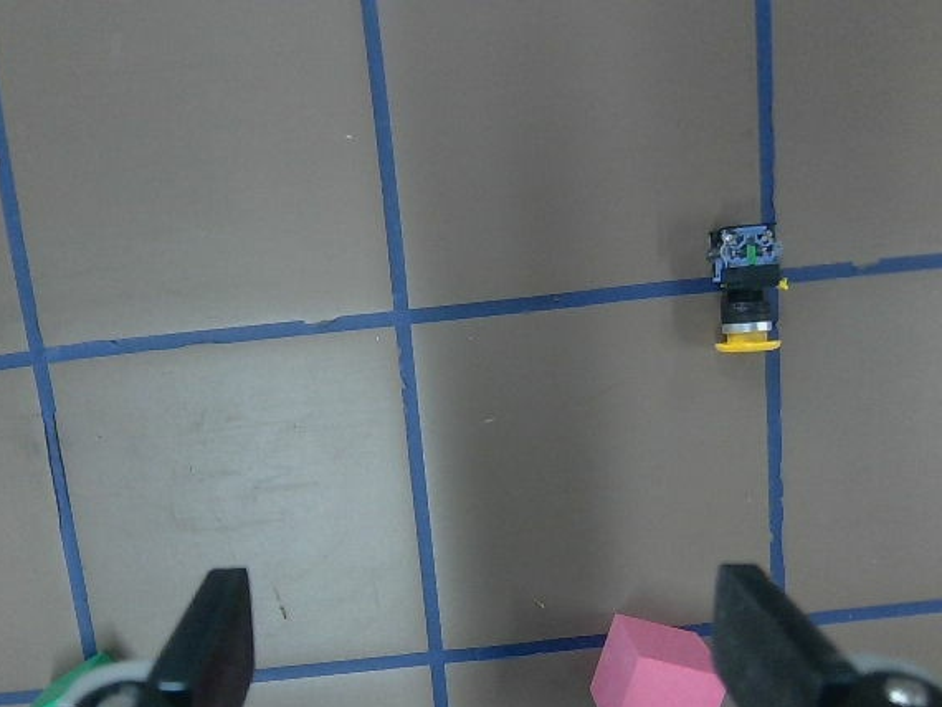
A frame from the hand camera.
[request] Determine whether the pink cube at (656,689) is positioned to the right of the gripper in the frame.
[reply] Yes
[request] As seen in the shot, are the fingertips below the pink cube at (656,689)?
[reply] No
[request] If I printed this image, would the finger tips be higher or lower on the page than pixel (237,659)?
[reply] Higher
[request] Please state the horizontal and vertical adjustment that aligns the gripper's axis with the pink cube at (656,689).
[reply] Right 12.3 centimeters / down 20.5 centimeters
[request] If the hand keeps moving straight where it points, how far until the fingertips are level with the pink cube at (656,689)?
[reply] Roughly 28.2 centimeters
